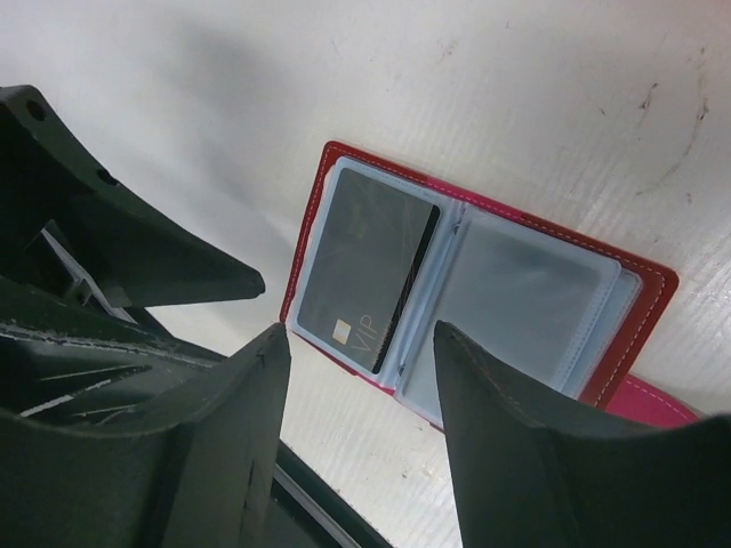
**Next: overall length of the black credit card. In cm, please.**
About 8.4 centimetres

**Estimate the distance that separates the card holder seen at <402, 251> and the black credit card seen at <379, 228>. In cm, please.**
About 1.6 centimetres

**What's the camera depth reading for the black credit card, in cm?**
About 20.3 centimetres

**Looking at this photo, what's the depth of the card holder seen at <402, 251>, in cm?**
About 19.7 centimetres

